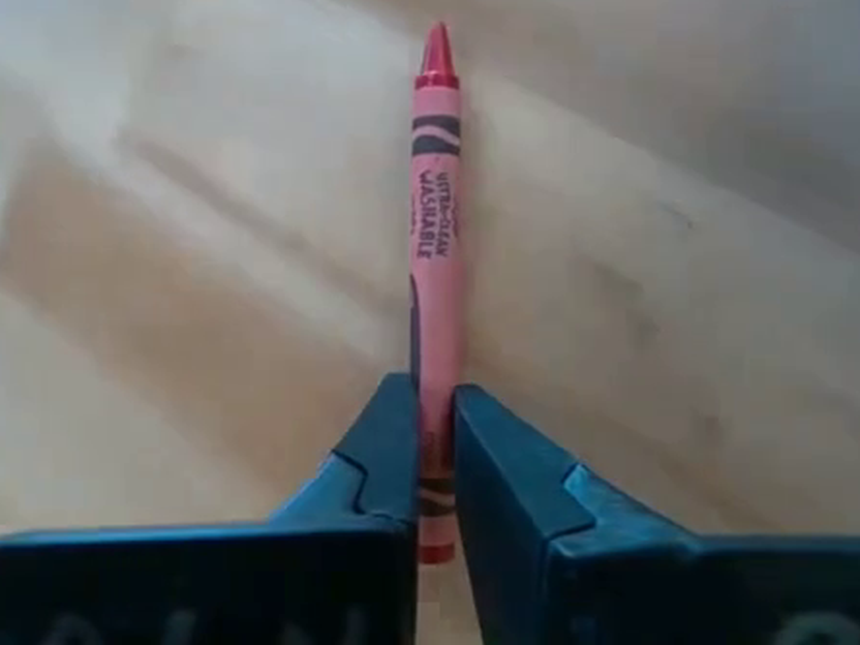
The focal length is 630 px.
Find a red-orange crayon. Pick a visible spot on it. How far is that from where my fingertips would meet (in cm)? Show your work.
Where the fingertips would meet: pixel (451, 406), depth ≈ 10.9 cm
Red-orange crayon: pixel (430, 204), depth ≈ 10.9 cm
Ahead = object depth - fingertip depth = 10.9 - 10.9 = 0.0 cm
Right of the fingertips ≈ -0.4 cm
Down from the fingertips ≈ -3.5 cm
Total distance = √(ahead² + right² + down²) = √(0.0² + (-0.4)² + (-3.5)²) = 3.5 cm
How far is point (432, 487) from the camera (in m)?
0.105
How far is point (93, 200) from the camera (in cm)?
14.0
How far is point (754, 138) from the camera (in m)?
0.096
